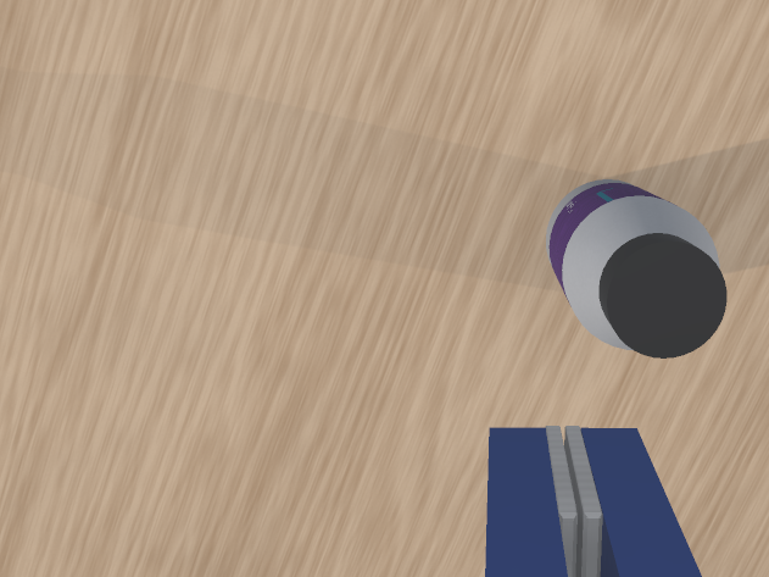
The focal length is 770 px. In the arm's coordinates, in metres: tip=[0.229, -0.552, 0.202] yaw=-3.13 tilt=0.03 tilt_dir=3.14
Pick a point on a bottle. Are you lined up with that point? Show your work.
Bottle: at (636, 268)
Where the gripper would land: (511, 265)
Error right in the image ~ 0.026 m
Error up in the image ~ 0.018 m
Image right, in the arm's axes = (cos(yaw), sin(yaw)) = (cos(-3.13), sin(-3.13)) = (-1.000, -0.012)
Image up, in the arm's axes = (-sin(yaw), cos(yaw)) = (0.012, -1.000)
Move = error right * image right + error up * image up = 0.026 * (-1.000, -0.012) + 0.018 * (0.012, -1.000) = (-0.026, -0.018) m
Target = tip + move = (0.229, -0.552) + (-0.026, -0.018) = (0.203, -0.570) m
Distance to move = sqrt((-0.026)**2 + (-0.018)**2) = 0.032 m
Lined up (within 0.02 m)? 0.032 >= 0.02, so no
